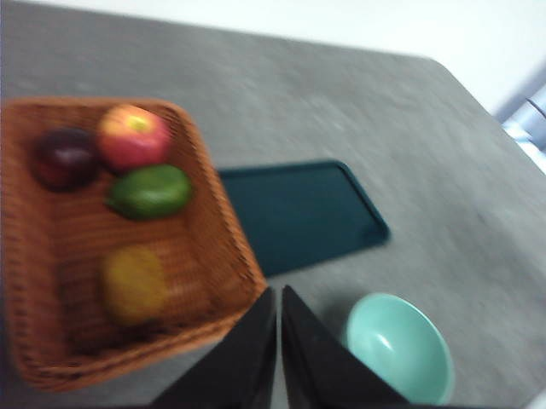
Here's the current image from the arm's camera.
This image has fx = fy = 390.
The spot at (35, 392) is at a depth of 296 mm.
The spot at (208, 57) lies at roughly 683 mm from the camera.
From the camera's viewpoint, the farther of the spot at (85, 123) and the spot at (7, 292) is the spot at (85, 123).
The spot at (434, 204) has a depth from the camera of 669 mm.
The spot at (462, 336) has a depth from the camera of 506 mm.
In camera coordinates, the spot at (519, 200) has a depth of 794 mm.
As the crow flies, the spot at (85, 123) to the spot at (208, 57) is 320 mm.
